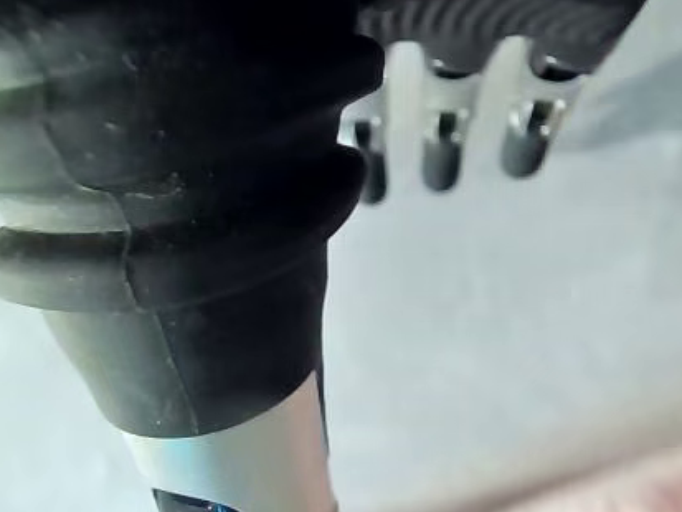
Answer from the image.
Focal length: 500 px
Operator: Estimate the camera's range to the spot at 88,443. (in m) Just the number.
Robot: 0.251
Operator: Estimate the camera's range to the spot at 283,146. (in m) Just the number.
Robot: 0.061
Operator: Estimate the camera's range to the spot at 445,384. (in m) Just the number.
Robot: 0.233
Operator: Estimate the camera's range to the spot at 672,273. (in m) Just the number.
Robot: 0.213
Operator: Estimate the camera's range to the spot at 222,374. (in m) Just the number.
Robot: 0.076
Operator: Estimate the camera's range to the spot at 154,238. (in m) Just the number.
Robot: 0.061
